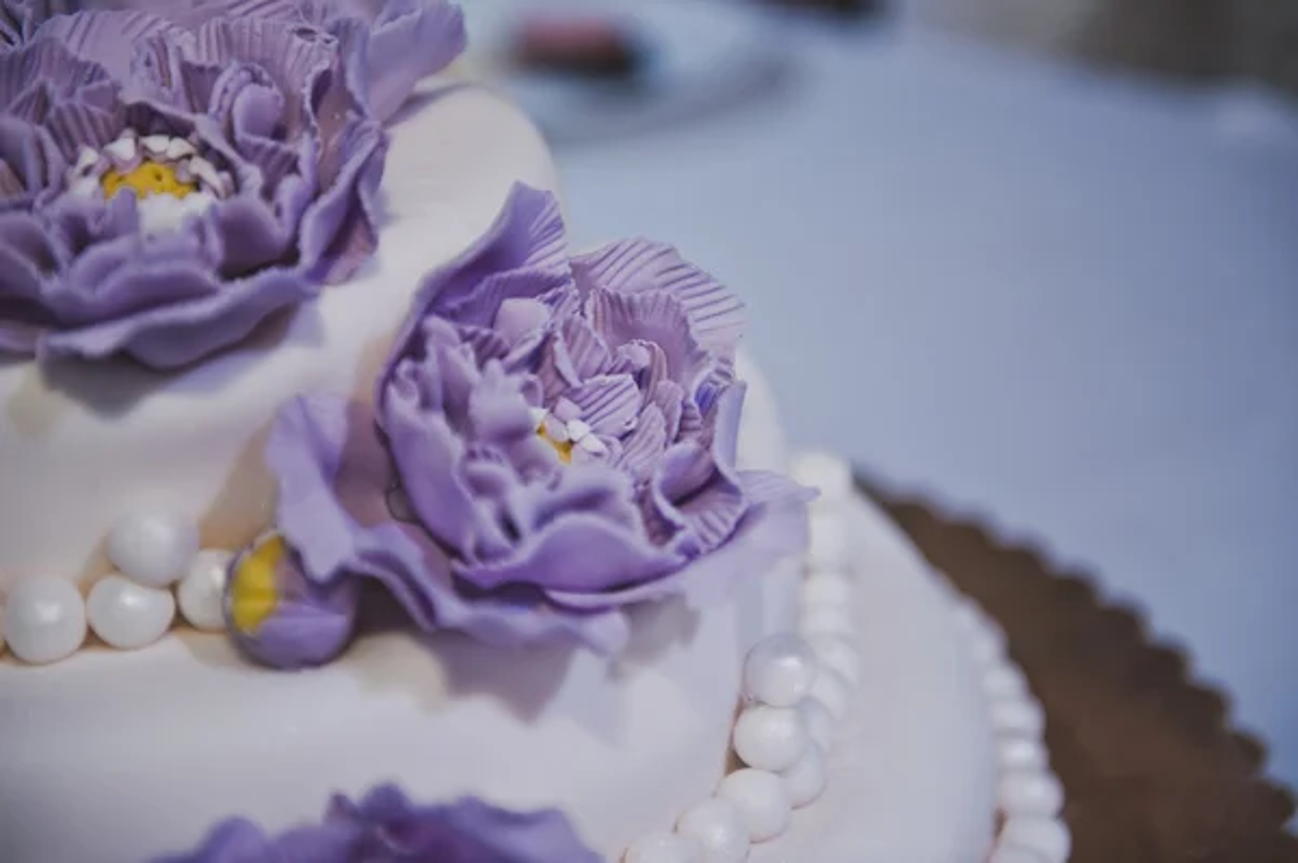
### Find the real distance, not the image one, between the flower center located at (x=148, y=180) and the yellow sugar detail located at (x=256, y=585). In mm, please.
About 62 millimetres.

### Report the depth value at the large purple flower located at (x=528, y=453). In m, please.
About 0.325 metres.

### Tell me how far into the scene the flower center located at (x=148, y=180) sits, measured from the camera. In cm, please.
About 33.7 centimetres.

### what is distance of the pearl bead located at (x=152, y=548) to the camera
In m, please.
About 0.333 metres.

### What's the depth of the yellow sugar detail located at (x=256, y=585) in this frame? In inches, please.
About 12.9 inches.

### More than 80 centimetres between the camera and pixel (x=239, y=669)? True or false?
False.

